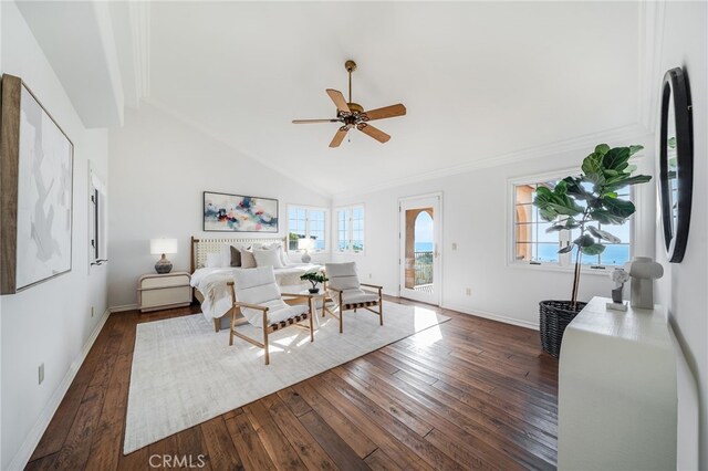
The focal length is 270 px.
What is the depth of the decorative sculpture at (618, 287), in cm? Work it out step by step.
Edges: (620, 268), (617, 309)
Real span ≈ 27.7 cm
Apparent span = sqrt((620 - 617)^2 + (309 - 268)^2) = 41 px
Distance = focal length * real span / apparent span = 270 * 27.7 / 41 = 182.4 cm
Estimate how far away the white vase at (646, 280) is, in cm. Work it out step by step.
Edges: (645, 256), (645, 309)
Real span ≈ 32.2 cm
Apparent span = 309 - 256 = 53 px
Distance = focal length * real span / apparent span = 270 * 32.2 / 53 = 164.0 cm
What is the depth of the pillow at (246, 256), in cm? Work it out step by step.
Edges: (247, 248), (247, 268)
Real span ≈ 34.7 cm
Apparent span = 268 - 248 = 20 px
Distance = focal length * real span / apparent span = 270 * 34.7 / 20 = 468.4 cm
